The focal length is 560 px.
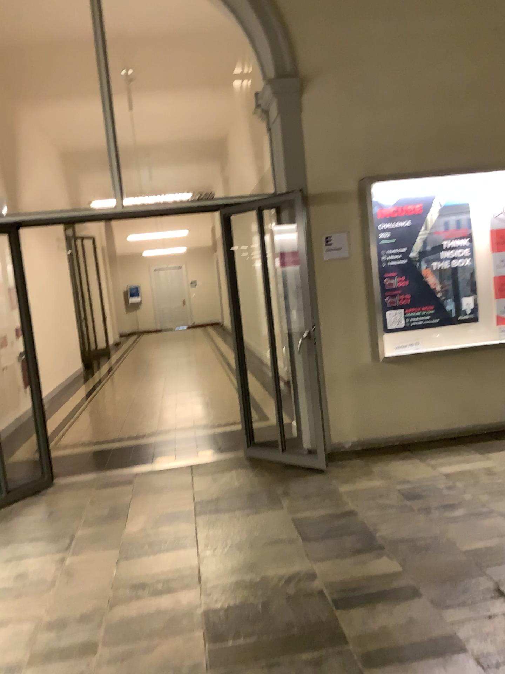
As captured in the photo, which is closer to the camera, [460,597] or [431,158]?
[460,597]

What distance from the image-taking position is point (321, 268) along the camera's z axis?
4680 millimetres

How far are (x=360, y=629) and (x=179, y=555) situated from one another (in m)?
1.17

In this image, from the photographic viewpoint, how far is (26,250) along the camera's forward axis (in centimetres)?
465

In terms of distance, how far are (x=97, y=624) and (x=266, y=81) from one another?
394 centimetres

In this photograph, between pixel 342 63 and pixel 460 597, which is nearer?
pixel 460 597

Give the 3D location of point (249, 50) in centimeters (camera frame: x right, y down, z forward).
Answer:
(-1, -228, 457)

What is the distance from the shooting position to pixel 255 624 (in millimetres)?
2463

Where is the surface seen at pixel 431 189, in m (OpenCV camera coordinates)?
(1.48, -1.15, 4.60)

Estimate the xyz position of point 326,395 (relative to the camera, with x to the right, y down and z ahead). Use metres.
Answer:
(0.62, 0.54, 4.67)

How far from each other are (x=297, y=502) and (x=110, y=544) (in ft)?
3.99

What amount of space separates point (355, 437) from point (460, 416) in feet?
3.13

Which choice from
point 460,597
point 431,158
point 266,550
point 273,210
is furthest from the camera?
point 431,158

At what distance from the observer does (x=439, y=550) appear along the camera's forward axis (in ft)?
9.60

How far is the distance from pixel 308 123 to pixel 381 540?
3160mm

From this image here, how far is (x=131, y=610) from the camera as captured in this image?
2.65 meters

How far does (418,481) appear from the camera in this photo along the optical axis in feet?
12.8

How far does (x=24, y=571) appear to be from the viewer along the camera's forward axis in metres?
3.15

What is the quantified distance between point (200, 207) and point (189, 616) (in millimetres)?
3036

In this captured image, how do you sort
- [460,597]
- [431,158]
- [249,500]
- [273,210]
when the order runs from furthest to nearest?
[431,158]
[273,210]
[249,500]
[460,597]

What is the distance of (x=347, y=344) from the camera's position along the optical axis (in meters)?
4.65

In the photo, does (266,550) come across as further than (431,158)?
No

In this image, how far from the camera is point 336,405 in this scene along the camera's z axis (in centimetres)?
470
